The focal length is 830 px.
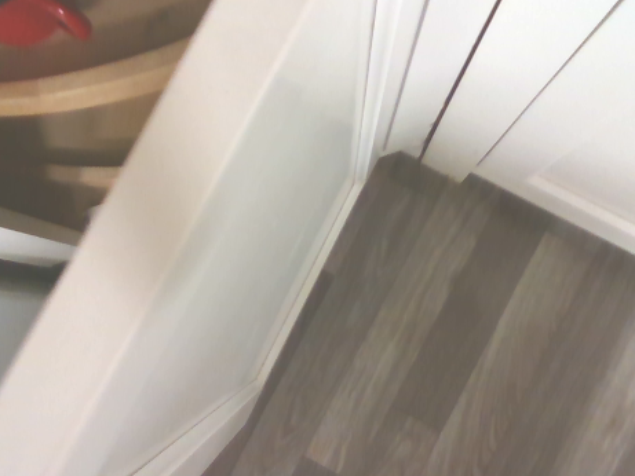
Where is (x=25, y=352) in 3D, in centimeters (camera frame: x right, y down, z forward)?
(-6.2, 2.4, 17.8)

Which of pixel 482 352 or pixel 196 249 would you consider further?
pixel 482 352

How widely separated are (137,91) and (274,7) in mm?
376

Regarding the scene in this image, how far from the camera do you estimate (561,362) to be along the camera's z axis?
3.138 feet

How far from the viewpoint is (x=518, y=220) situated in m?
0.972

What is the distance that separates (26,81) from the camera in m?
0.530

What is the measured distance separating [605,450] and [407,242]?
0.325 metres

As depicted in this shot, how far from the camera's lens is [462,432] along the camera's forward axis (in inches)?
37.48

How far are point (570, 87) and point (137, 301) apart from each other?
462 millimetres

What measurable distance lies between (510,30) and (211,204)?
396 mm

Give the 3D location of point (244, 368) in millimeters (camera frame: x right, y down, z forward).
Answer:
(-58, 104, 663)

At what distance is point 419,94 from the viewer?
0.715 meters

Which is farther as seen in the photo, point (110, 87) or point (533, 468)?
point (533, 468)

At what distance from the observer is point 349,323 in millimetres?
967

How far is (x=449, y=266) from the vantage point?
3.183ft

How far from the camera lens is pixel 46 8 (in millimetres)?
502

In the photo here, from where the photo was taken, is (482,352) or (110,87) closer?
(110,87)

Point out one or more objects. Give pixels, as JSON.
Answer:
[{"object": "door panel", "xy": [201, 310]}]
